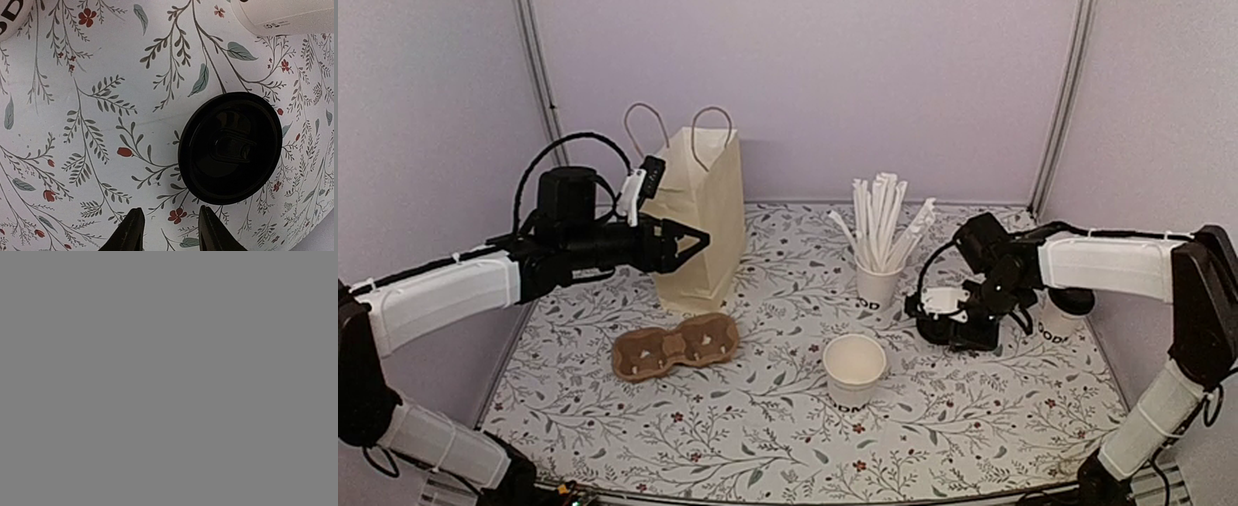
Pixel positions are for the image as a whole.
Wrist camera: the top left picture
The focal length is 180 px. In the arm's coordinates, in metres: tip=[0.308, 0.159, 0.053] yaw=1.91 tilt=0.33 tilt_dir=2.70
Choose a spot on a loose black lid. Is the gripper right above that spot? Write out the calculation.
Loose black lid: pixel (229, 148)
Spot straight below the gripper: (155, 178)
Offset right in the picture: about 0.061 m
Offset up in the picture: about 0.021 m
Picture right, in the arm's axes = (cos(yaw), sin(yaw)) = (cos(1.91), sin(1.91)) = (-0.333, 0.943)
Picture up, in the arm's axes = (-sin(yaw), cos(yaw)) = (-0.943, -0.333)
Move = offset right * picture right + offset up * picture up = 0.061 * (-0.333, 0.943) + 0.021 * (-0.943, -0.333) = (-0.040, 0.051) m
Target = tip + move = (0.308, 0.159) + (-0.040, 0.051) = (0.268, 0.210) m
Distance to move = sqrt((-0.040)^2 + 0.051^2) = 0.065 m
Lined up (within 0.02 m)? 0.065 >= 0.02, so no
